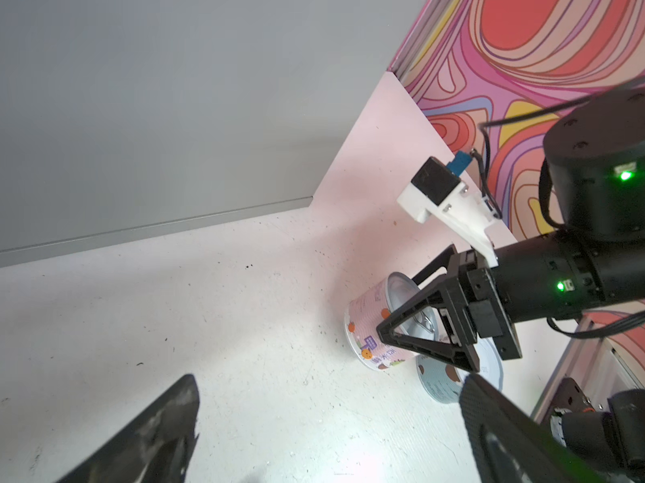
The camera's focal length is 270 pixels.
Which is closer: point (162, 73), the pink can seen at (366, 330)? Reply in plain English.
Looking at point (162, 73) and the pink can seen at (366, 330), the camera sits closer to point (162, 73).
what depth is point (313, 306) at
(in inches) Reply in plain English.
The estimated depth of point (313, 306) from the camera is 12.8 in.
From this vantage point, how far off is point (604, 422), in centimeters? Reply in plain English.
Looking through the camera, point (604, 422) is about 32.1 cm away.
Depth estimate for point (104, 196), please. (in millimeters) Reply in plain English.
The z-distance from the camera to point (104, 196) is 217 mm.
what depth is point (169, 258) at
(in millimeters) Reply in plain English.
Point (169, 258) lies at roughly 285 mm from the camera.
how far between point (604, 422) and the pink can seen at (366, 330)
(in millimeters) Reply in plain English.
Taking depth into account, point (604, 422) and the pink can seen at (366, 330) are 331 mm apart.
